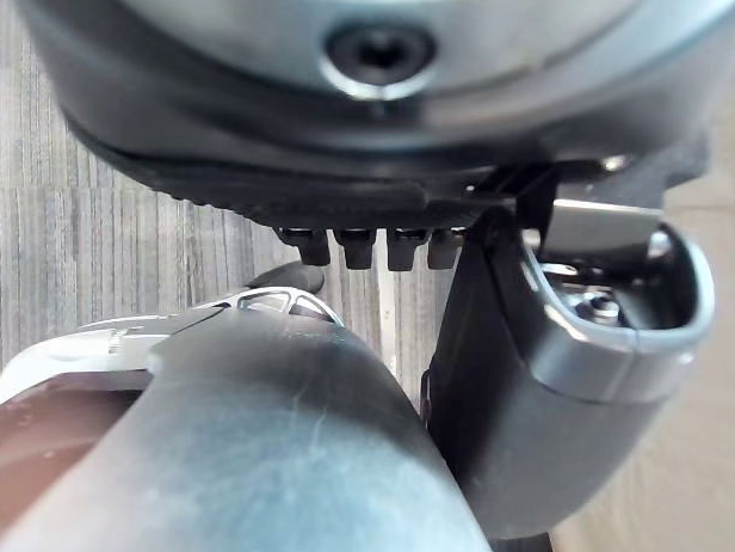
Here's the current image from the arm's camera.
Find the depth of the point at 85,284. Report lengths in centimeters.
About 58.6 cm.
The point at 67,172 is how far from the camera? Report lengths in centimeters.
About 57.3 cm.
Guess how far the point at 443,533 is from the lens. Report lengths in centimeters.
About 5.9 cm.
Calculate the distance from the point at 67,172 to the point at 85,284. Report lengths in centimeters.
About 17.5 cm.
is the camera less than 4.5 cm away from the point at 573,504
No.
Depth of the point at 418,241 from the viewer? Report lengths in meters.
About 0.112 m.
